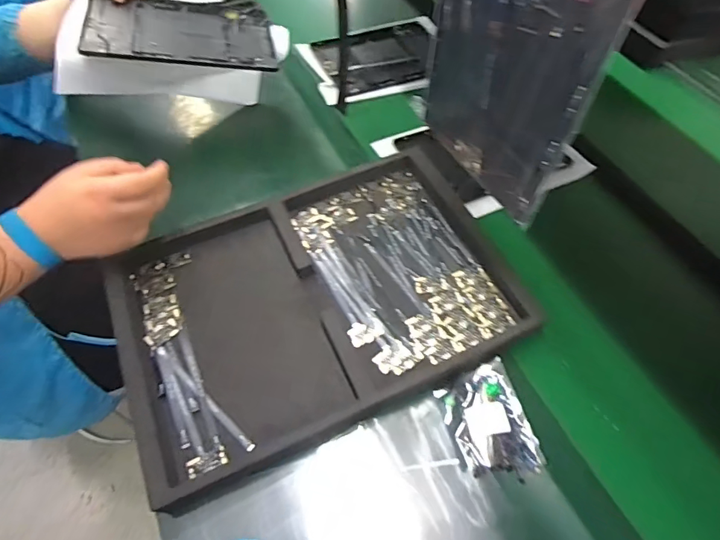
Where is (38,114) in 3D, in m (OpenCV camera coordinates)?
(-0.785, -0.380, 1.085)

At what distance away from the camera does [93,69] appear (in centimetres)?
58.7

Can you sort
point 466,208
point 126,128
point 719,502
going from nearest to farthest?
point 719,502 < point 466,208 < point 126,128

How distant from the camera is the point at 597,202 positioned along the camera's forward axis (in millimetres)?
716

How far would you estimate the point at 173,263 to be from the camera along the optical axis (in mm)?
549

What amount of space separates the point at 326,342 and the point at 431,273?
0.152 m

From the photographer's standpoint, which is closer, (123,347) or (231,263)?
(123,347)

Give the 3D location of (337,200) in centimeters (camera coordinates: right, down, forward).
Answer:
(-3.0, -9.4, 59.8)

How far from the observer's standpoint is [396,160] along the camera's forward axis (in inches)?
24.50

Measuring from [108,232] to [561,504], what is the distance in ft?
1.743

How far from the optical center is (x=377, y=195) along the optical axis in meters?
0.603

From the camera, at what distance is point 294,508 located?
41.0cm

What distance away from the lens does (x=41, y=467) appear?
102.6 cm

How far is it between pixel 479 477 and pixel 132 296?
421 mm

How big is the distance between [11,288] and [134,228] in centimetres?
13.3

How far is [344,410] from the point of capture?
43.1 cm

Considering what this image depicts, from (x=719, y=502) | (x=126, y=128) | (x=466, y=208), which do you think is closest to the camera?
(x=719, y=502)

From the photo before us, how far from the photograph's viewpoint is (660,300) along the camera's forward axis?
67.5 cm

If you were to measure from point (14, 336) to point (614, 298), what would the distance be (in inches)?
34.89

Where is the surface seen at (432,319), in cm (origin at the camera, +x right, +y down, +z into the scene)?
(8.2, 5.6, 50.4)

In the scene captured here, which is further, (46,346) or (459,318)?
(46,346)

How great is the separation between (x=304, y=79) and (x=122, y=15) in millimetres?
272

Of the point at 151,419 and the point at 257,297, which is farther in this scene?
the point at 257,297
